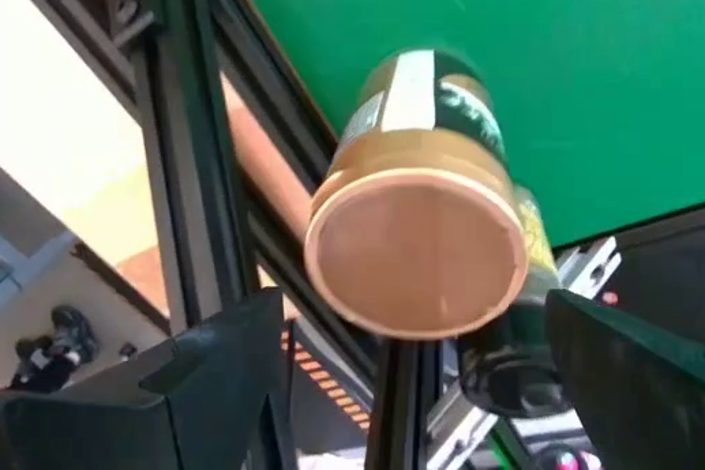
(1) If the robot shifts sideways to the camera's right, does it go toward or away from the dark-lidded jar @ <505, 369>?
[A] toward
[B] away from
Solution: [A]
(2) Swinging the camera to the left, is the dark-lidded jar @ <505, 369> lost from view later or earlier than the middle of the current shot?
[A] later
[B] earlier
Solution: [B]
